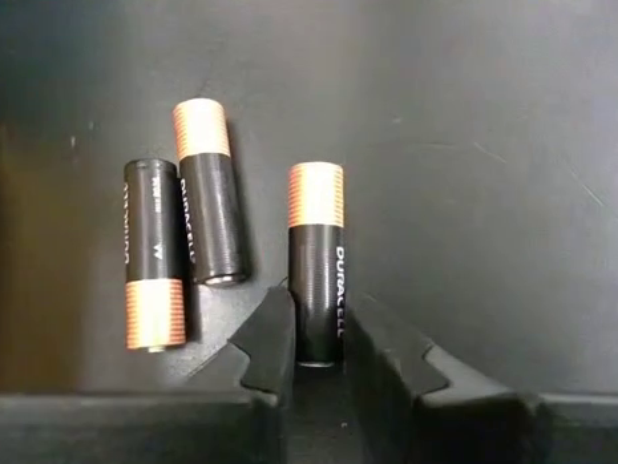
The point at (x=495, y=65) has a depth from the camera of 4.7in.
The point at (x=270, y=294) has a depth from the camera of 3.9in.
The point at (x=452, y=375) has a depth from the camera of 2.6in.
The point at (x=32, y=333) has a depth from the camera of 4.4in.
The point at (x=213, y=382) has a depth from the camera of 2.4in.
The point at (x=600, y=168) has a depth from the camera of 4.5in.
